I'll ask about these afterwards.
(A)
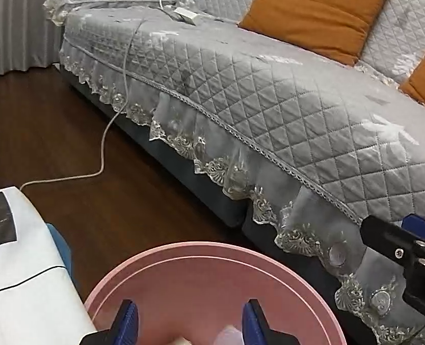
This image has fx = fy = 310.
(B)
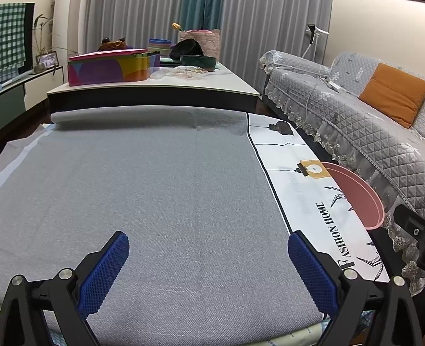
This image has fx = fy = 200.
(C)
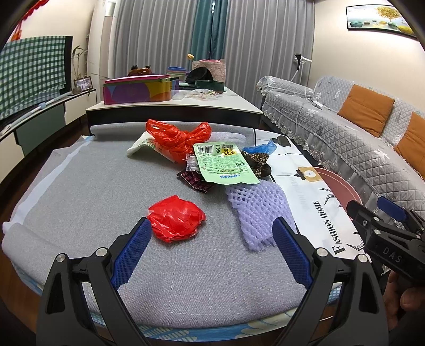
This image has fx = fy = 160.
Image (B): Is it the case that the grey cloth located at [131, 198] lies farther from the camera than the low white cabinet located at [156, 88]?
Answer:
No.
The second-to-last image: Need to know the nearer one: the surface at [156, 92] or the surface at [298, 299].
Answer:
The surface at [298, 299].
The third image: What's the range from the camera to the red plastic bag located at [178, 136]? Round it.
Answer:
31 cm.
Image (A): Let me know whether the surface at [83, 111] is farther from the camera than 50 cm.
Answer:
Yes.
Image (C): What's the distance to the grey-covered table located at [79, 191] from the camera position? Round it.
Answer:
24 cm.
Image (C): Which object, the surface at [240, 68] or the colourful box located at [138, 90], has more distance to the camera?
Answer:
The surface at [240, 68].
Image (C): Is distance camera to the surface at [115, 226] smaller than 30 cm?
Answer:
Yes.
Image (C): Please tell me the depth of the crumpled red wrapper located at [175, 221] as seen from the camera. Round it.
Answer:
20 cm.
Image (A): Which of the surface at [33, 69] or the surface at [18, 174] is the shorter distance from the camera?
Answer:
The surface at [18, 174].
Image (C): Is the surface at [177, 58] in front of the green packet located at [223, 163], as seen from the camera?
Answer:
No.
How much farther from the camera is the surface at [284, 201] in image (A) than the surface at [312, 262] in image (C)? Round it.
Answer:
49 cm.
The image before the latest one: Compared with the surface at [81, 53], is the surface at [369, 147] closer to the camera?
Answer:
Yes.
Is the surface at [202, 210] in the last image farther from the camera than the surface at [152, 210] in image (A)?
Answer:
No.
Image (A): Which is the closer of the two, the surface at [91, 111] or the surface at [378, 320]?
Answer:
The surface at [378, 320].
